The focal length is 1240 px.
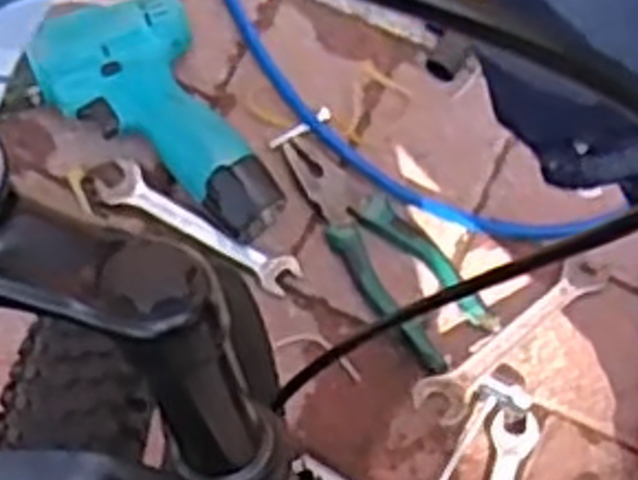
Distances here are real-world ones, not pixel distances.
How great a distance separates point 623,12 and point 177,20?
71.1 cm

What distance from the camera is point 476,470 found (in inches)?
31.78

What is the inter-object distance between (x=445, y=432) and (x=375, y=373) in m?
0.061

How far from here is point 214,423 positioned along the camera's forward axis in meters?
0.396

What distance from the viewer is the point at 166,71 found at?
0.862m

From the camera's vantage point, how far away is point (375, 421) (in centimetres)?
81.9

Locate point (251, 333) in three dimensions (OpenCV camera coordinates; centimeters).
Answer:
(-3.7, 5.2, 68.5)

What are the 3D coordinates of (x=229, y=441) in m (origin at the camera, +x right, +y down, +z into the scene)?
(-0.029, 0.066, 0.405)

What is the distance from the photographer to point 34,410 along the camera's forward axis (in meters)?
0.441

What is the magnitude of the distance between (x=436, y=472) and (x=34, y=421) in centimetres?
42.2

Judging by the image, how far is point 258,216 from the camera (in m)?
0.844

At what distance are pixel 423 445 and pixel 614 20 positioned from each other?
2.129ft

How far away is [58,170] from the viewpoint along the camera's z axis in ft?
2.858

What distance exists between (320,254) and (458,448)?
0.525 ft

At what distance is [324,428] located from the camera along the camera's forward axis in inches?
32.25

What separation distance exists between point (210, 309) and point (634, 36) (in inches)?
7.52

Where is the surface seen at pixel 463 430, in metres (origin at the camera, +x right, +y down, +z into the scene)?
(0.096, 0.126, 0.819)

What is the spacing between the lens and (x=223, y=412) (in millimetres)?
396
